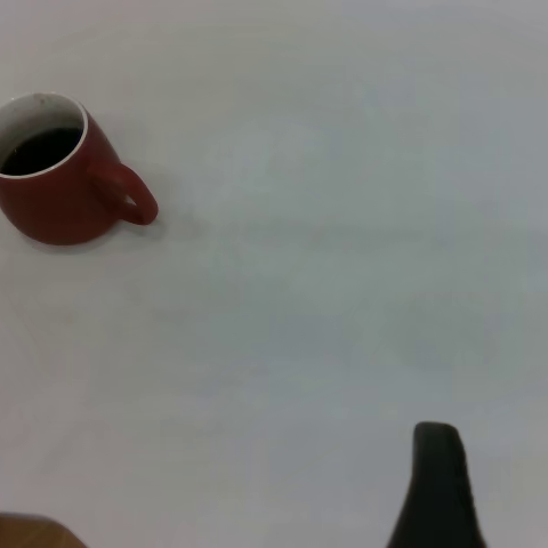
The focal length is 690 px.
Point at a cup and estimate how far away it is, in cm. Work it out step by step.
Position in the image: (51, 194)
Edges: (8, 219), (108, 139)
Span in pixels = √((108 - 8)² + (219 - 139)²) = 128 px
True span ≈ 9.9 cm
Depth = focal length · true span / span in pixels = 690 · 9.9 / 128 = 53.4 cm
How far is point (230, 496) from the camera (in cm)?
46.2
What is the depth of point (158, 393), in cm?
49.6
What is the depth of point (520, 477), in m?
0.469
